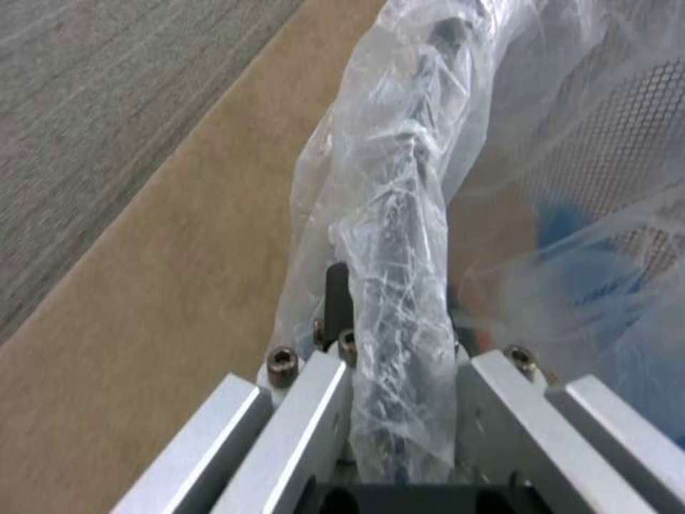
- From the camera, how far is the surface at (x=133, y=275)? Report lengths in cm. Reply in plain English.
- 46.6 centimetres from the camera.
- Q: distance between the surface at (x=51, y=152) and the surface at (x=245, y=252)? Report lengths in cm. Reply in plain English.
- ~28.4 centimetres
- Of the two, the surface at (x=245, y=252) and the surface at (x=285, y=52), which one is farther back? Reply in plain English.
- That would be the surface at (x=285, y=52).
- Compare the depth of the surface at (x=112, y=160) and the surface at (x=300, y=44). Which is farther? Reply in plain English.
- The surface at (x=300, y=44) is further away.
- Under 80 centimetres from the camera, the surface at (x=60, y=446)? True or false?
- True.
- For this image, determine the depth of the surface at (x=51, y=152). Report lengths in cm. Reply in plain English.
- Depth: 48.1 centimetres.
